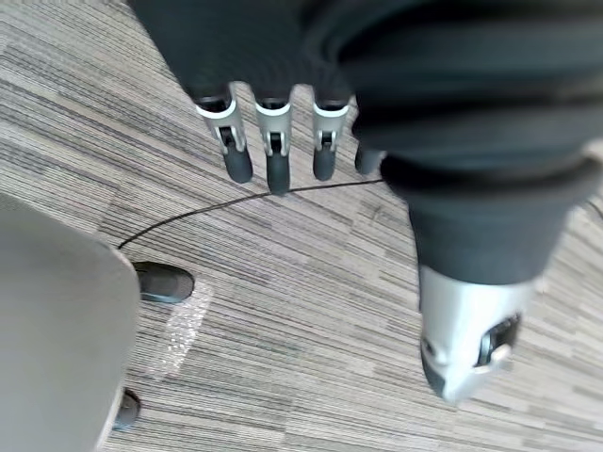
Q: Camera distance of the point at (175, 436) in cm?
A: Looks like 53 cm.
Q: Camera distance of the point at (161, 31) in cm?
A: Looks like 7 cm.
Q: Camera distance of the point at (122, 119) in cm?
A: Looks like 51 cm.
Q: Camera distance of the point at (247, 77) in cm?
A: Looks like 8 cm.
